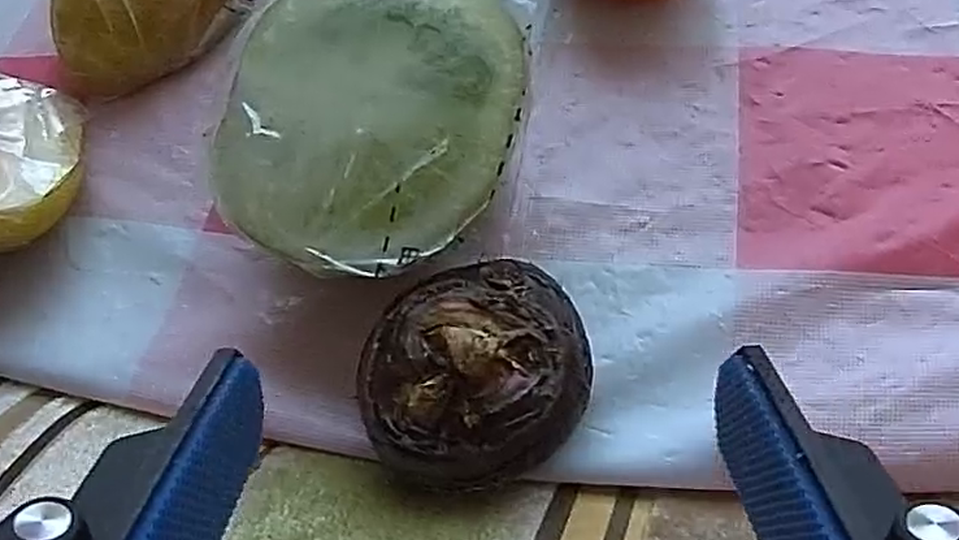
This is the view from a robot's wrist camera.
Give me the depth of the dark wrinkled round fruit at (472, 381).
A: 119 mm
B: 83 mm
-> A
I'm curious how wide the dark wrinkled round fruit at (472, 381) is.
A: 38 mm
B: 23 mm
C: 61 mm
-> A
